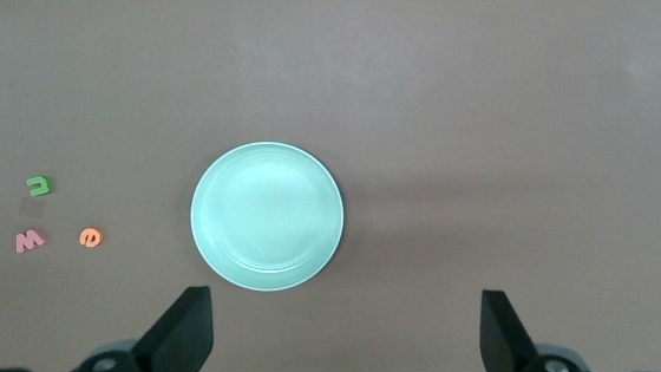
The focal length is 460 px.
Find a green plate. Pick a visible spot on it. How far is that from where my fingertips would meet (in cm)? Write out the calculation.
Where the fingertips would meet: pixel (350, 299), depth ≈ 16.4 cm
Green plate: pixel (267, 215), depth ≈ 61.8 cm
Forward = object depth − fingertip depth = 61.8 − 16.4 = 45.4 cm
Right of the fingertips ≈ -14.2 cm
Down from the fingertips ≈ 5.2 cm
Total distance = √(forward² + right² + down²) = √(45.4² + (-14.2)² + 5.2²) = 47.9 cm
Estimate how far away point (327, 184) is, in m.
0.608
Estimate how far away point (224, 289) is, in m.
0.623
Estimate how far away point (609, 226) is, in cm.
64.9
